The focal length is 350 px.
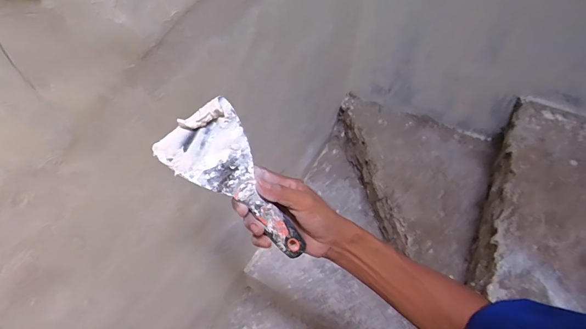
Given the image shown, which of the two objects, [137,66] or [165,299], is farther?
[165,299]

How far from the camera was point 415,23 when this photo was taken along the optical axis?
1207mm

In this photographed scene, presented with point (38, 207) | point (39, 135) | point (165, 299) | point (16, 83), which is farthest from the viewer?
point (165, 299)

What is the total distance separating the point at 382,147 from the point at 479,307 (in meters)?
0.974

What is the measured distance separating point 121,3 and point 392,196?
107.2cm

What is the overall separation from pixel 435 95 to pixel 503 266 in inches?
28.66

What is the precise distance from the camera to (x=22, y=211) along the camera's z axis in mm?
409

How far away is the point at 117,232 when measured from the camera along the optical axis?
586mm

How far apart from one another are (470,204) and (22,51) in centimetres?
115.0

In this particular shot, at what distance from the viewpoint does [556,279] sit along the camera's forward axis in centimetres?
86.5

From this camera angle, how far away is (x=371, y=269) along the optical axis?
0.431 metres

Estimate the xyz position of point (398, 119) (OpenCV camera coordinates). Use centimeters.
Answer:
(44.4, -19.1, 149.0)

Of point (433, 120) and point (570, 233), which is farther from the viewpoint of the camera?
point (433, 120)

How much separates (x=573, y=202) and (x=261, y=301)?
1.114m

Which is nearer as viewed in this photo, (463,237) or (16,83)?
(16,83)

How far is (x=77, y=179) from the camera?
46.3 centimetres

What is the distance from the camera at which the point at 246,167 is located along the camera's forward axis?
1.343ft

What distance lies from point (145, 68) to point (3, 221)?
246 mm

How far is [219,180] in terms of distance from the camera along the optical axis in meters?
0.401

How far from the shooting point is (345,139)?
1.563m

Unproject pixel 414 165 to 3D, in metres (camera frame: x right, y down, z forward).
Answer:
(0.465, 0.005, 1.350)

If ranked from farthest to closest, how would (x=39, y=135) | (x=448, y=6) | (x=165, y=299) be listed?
(x=448, y=6), (x=165, y=299), (x=39, y=135)

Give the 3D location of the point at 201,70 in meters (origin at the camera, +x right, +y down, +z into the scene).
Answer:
(-0.154, -0.159, 0.596)
